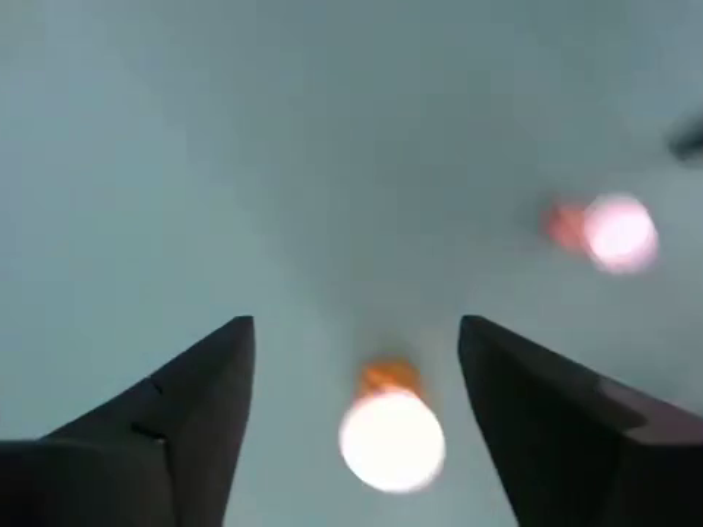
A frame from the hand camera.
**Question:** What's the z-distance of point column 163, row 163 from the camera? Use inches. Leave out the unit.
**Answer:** 10.7

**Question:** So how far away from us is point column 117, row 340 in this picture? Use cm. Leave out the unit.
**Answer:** 28.9

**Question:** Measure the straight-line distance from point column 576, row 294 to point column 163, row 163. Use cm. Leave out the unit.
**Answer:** 24.7

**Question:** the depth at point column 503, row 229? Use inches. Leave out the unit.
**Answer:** 10.6

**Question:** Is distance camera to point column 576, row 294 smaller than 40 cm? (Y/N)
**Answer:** Y

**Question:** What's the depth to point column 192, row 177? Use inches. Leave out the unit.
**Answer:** 10.7

